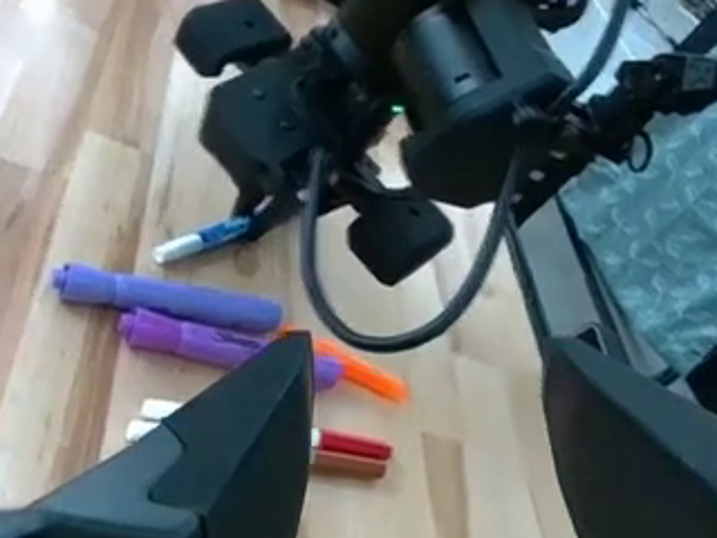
Suppose the picture were reflected as in a mirror. Where would the blue marker located at <209, 238> sit relative to the gripper, left or right? right
I want a half-size crop that excludes the blue marker located at <209, 238>. Which half do I discard, right or left? left
